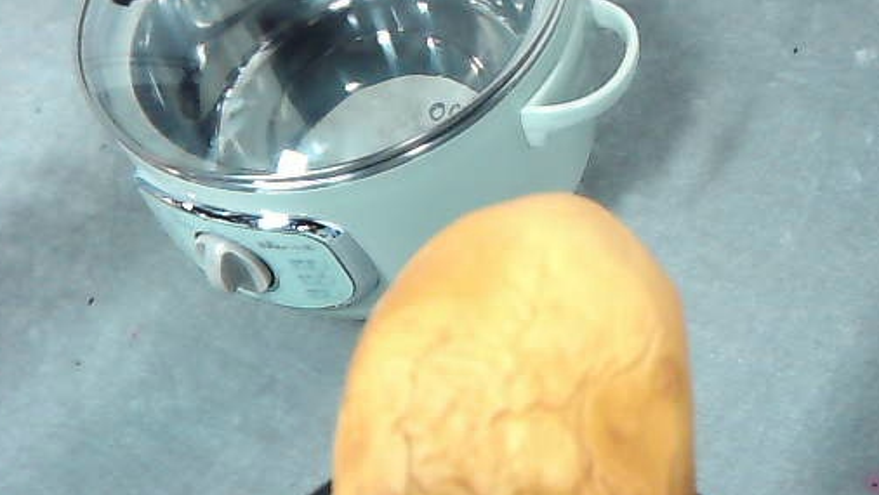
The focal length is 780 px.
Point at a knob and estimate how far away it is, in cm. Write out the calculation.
Pixel: (233, 268)
Edges: (195, 249), (270, 286)
Apparent size = √((270 − 195)² + (286 − 249)²) = 84 px
Physical size ≈ 3.7 cm
Distance = focal length × physical size ÷ apparent size = 780 × 3.7 ÷ 84 = 34.4 cm
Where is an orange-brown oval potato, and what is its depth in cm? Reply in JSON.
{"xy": [515, 461], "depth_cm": 8.8}
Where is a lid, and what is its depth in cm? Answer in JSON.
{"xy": [233, 79], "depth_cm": 43.2}
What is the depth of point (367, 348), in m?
0.099
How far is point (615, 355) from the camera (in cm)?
9.5
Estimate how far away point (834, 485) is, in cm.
37.2
